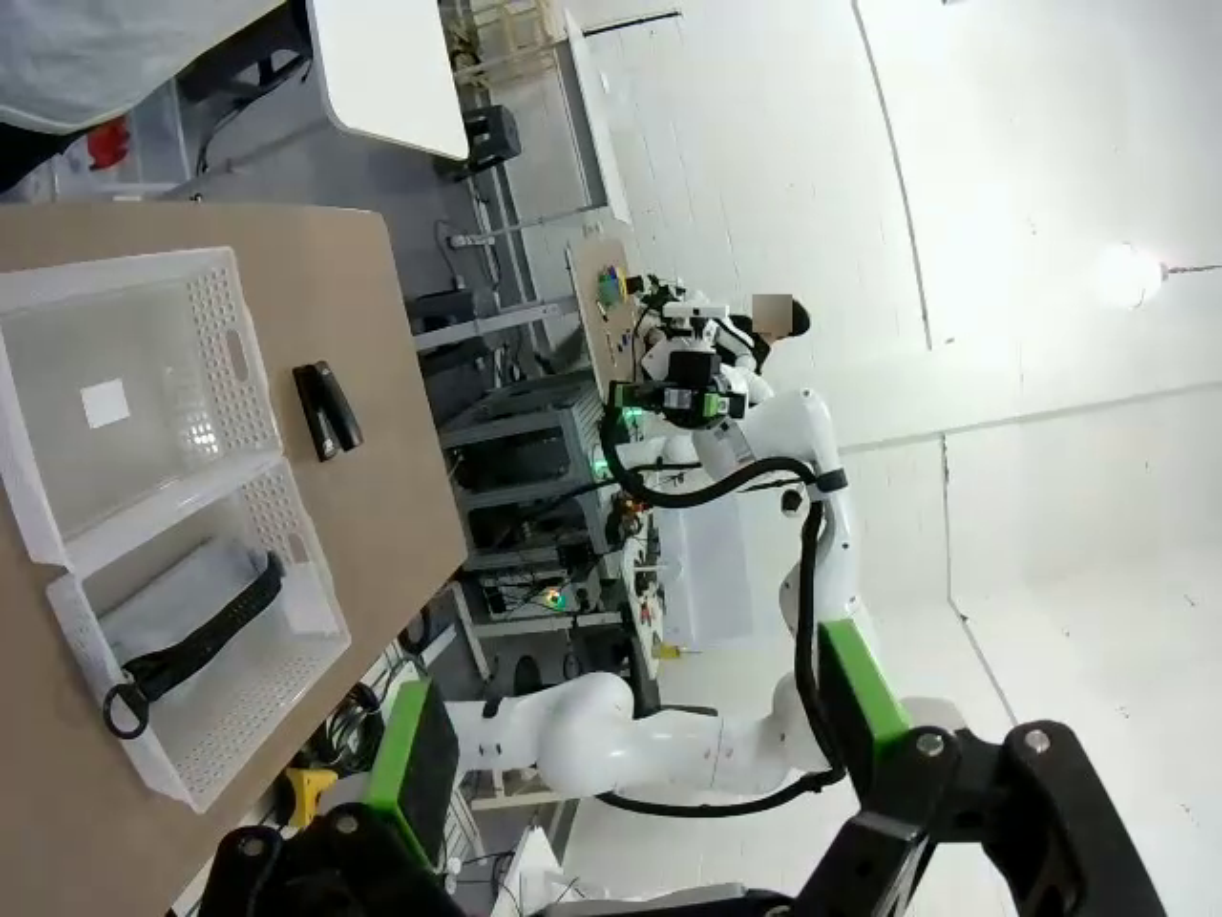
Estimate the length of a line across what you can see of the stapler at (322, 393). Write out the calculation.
True size ≈ 10.8 cm
Endpoints: (312, 363), (340, 449)
Size in pixels = sqrt((340 - 312)^2 + (449 - 363)^2) = 90 px
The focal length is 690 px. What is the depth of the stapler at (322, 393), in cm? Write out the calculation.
Distance = focal length * true size / size in pixels = 690 * 10.8 / 90 = 82.8 cm
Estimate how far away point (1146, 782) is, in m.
1.99
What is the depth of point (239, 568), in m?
0.64
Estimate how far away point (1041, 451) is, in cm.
328.6
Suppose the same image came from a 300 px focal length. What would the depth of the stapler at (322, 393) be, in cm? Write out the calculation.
Distance = focal length * true size / size in pixels = 300 * 10.8 / 90 = 36.0 cm
